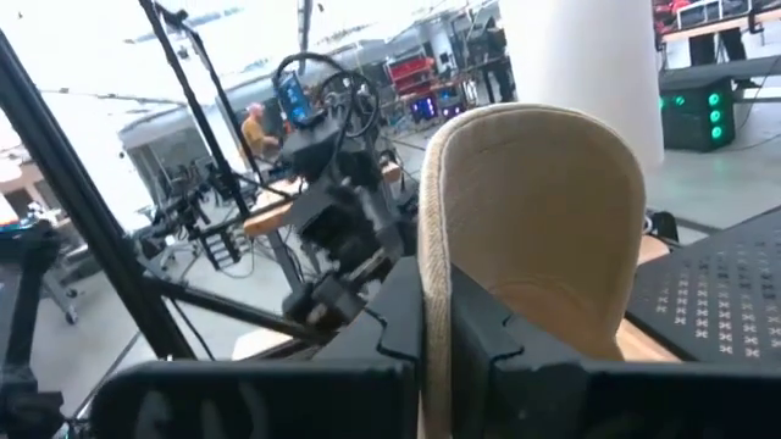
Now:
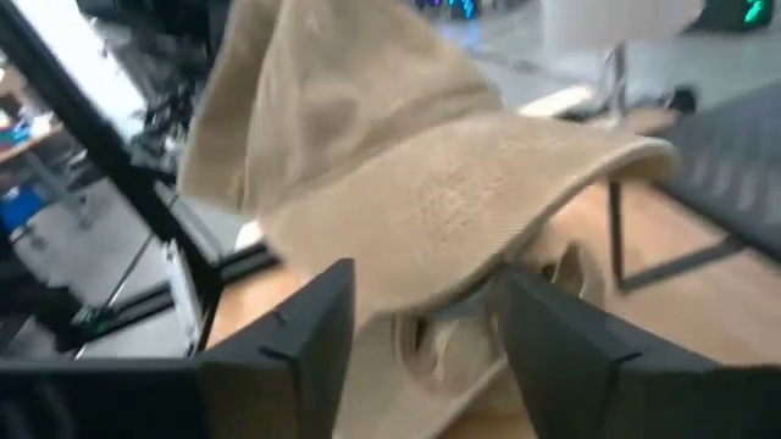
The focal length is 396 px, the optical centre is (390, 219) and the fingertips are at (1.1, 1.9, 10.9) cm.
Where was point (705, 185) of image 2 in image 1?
[686, 328]
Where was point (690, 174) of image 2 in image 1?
[671, 316]
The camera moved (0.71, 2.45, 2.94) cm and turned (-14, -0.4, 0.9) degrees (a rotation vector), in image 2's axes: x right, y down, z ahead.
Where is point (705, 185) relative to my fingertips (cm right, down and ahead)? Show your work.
Match in image 1: (686, 328)
Lens distortion: small
With the camera's turn undone = (686, 328) rotated by (14, 0.4, -0.9) degrees = (681, 224)
Shift in y = 224 - 185 = 39 px
Pixels from centre = 224 - 219 = 5 px
Depth = (focal length * move down - pixels from centre * move ahead) / shift = (396 * 2.45 - 5 * 2.94) / 39 = (970.2 - 14.7) / 39 = 955.5 / 39 = 24.5 cm
Right of the camera ~ 19.8 cm
Down from the camera ~ -2.1 cm
From the fingertips = (right, down, depth) - fingertips = (19.8, -2.1, 24.5) - (1.1, 1.9, 10.9) = (18.7, -4.0, 13.6) cm
Between the fingers? no
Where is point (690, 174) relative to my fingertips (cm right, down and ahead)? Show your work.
Match in image 1: (671, 316)
Lens distortion: small
With the camera's turn undone = (671, 316) rotated by (14, 0.4, -0.9) degrees = (668, 213)
Shift in y = 213 - 174 = 39 px
Pixels from centre = 213 - 219 = -6 px
Depth = (focal length * move down - pixels from centre * move ahead) / shift = (396 * 2.45 - (-6) * 2.94) / 39 = (970.2 - (-17.64)) / 39 = 987.84 / 39 = 25.3 cm
Right of the camera ~ 19.4 cm
Down from the camera ~ -2.9 cm
From the fingertips = (right, down, depth) - fingertips = (19.4, -2.9, 25.3) - (1.1, 1.9, 10.9) = (18.3, -4.8, 14.4) cm
Between the fingers? no
